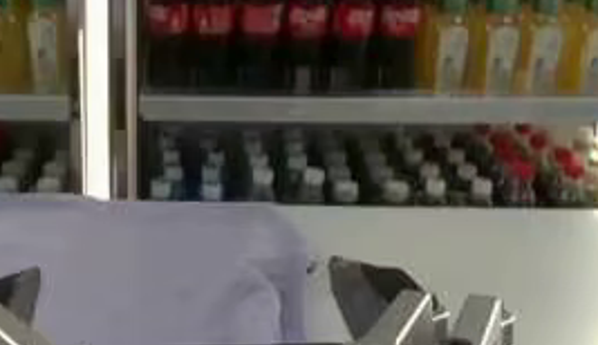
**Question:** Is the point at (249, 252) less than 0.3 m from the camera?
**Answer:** No.

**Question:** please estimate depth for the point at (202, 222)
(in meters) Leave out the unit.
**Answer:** 0.60

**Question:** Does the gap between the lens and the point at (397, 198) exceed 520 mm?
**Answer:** Yes.

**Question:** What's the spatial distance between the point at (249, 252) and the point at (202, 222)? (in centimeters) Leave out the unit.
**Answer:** 6

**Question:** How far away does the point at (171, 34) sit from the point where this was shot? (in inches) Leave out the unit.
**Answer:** 43

